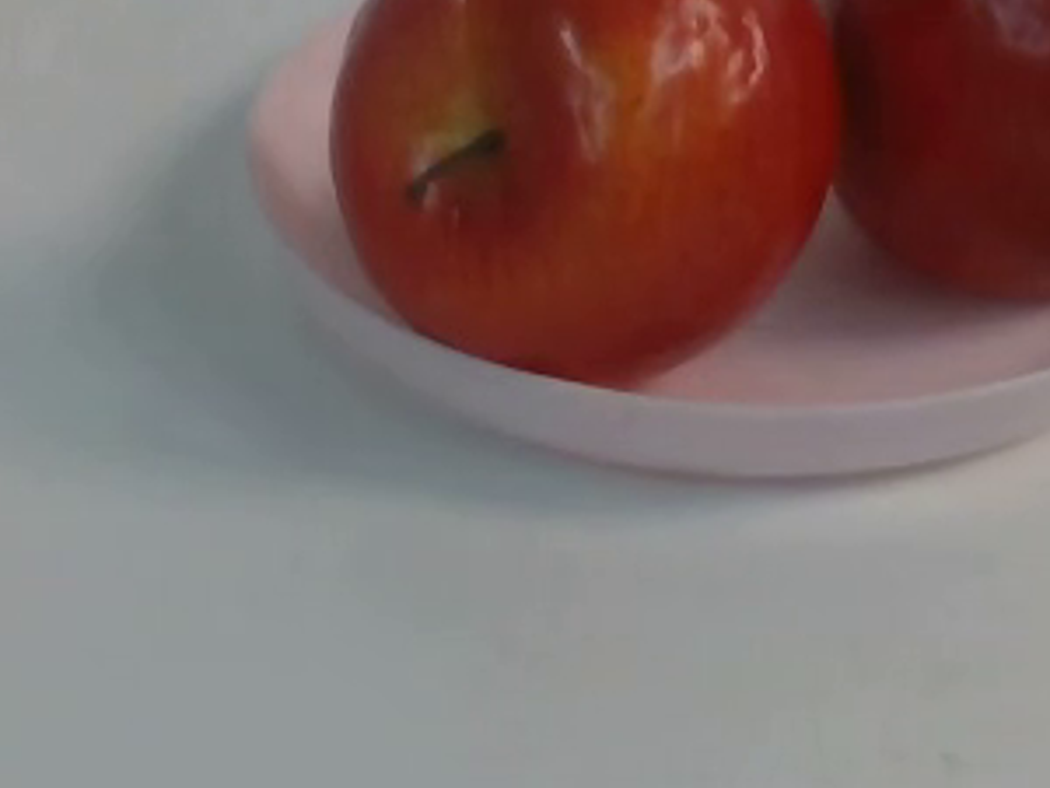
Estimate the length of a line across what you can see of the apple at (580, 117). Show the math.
Actual size ≈ 7.6 cm
Opposite edges: (346, 59), (828, 179)
Apparent size = √((828 − 346)² + (179 − 59)²) = 497 px
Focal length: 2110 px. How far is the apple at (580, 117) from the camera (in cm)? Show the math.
Depth = focal length × actual size / apparent size = 2110 × 7.6 / 497 = 32.3 cm
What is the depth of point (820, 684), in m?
0.31
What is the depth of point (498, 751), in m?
0.30
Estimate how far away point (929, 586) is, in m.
0.33
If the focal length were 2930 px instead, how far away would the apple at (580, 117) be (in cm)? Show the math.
Depth = focal length × actual size / apparent size = 2930 × 7.6 / 497 = 44.8 cm
